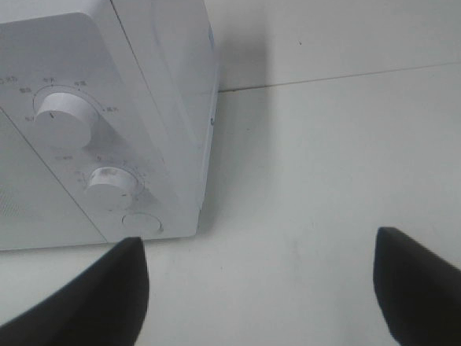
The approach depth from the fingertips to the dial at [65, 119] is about 15.3 centimetres.
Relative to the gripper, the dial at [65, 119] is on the left.
